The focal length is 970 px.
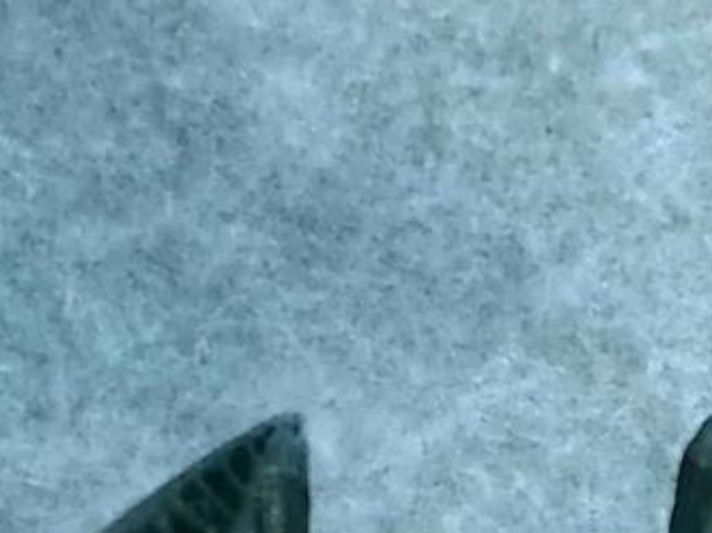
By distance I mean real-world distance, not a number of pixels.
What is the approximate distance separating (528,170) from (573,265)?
1.7 centimetres

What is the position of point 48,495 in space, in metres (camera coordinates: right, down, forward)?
(-0.046, 0.034, 0.147)

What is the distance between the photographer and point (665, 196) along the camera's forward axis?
0.501 ft

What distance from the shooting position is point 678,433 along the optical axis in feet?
0.496

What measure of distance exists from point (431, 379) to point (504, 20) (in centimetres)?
5.8

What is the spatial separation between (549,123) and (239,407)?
0.215ft

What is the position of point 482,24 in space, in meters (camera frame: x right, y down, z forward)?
(0.020, -0.038, 0.153)

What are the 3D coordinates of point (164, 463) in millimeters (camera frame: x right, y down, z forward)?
(-29, 30, 148)

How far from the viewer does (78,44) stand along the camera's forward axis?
0.491ft

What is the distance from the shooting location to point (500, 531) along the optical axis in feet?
0.490

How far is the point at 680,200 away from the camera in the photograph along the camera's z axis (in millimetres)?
153

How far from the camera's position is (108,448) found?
0.484 feet

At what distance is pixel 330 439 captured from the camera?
14.9 centimetres

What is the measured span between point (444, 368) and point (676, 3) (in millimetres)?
70

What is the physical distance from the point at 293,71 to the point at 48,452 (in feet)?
0.225

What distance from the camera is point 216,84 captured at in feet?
0.493

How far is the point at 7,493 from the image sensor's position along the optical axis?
0.146m
